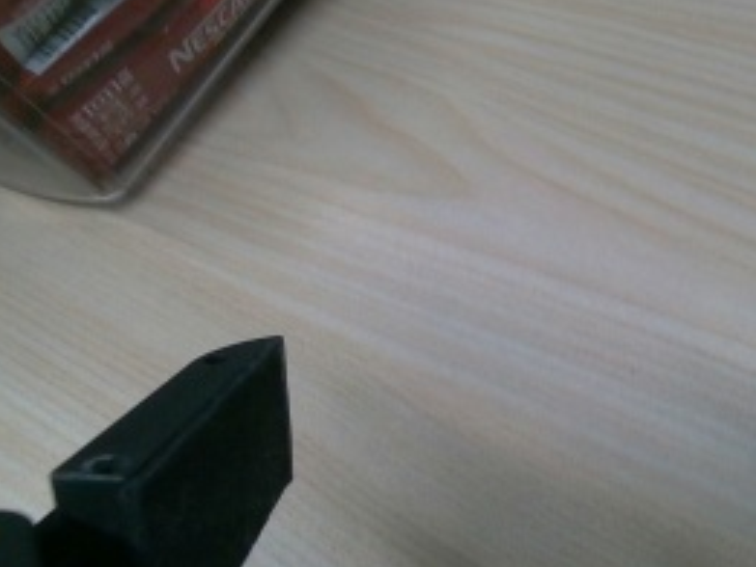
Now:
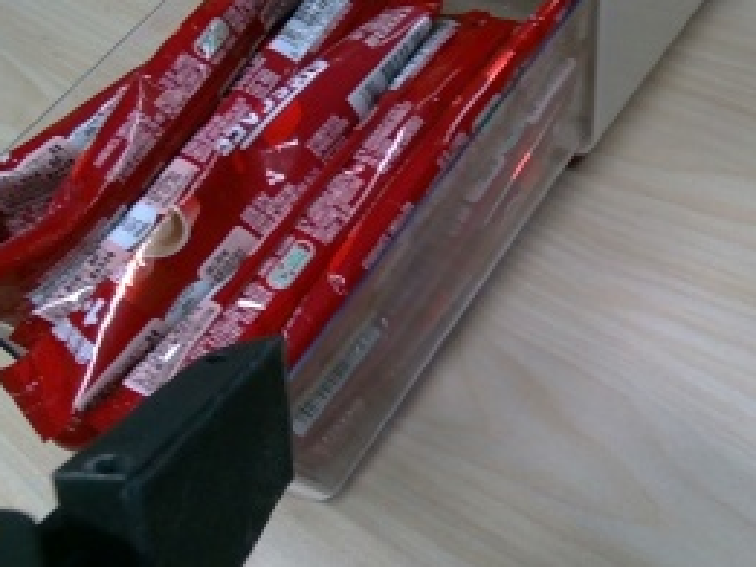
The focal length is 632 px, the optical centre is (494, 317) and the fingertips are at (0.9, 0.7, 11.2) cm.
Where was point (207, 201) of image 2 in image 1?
out of view
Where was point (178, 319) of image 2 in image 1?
out of view
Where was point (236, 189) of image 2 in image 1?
out of view
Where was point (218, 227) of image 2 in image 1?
out of view
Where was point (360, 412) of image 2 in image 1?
[133, 95]
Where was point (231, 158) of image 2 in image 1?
out of view
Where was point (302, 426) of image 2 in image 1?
[38, 65]
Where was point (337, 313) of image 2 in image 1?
out of view
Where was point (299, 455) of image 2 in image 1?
[57, 126]
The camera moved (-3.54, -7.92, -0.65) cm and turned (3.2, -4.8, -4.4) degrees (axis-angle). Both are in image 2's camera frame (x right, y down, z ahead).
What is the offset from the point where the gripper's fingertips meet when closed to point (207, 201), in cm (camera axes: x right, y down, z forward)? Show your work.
In image 1: out of view, so can't triangulate
Depth ≈ 14.9 cm
Right of the camera = (x - centre x) × depth / focal length = (207 - 494) × 14.9 / 632 = -6.8 cm
Down from the camera = (y - centre y) × depth / focal length = (201 - 317) × 14.9 / 632 = -2.7 cm
Offset = (right, down, depth) - fingertips = (-6.8, -2.7, 14.9) - (0.9, 0.7, 11.2) = (-7.7, -3.4, 3.7) cm
Would the fingertips close on that exact spot? no
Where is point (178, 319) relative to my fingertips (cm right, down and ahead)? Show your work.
In image 1: out of view, so can't triangulate
Depth ≈ 14.5 cm
Right of the camera = (x - centre x) × depth / focal length = (178 - 494) × 14.5 / 632 = -7.2 cm
Down from the camera = (y - centre y) × depth / focal length = (319 - 317) × 14.5 / 632 = 0.0 cm
Offset = (right, down, depth) - fingertips = (-7.2, 0.0, 14.5) - (0.9, 0.7, 11.2) = (-8.1, -0.7, 3.3) cm
Would the fingertips close on that exact spot? no
